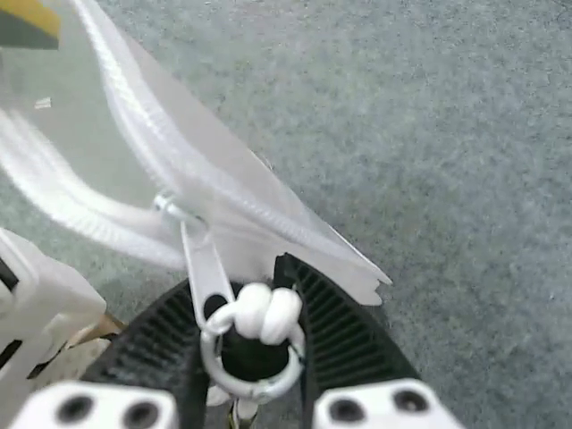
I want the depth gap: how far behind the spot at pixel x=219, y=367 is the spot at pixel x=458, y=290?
16.7 cm

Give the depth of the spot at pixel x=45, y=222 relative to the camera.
32.3 cm

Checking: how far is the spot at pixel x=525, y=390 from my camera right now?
23.9 cm

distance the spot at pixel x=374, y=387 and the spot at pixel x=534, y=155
28.5 cm

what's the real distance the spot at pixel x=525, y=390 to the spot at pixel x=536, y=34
28.2 cm

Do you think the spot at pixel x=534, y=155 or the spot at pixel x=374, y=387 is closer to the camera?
the spot at pixel x=374, y=387

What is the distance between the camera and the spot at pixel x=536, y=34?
34.1 cm

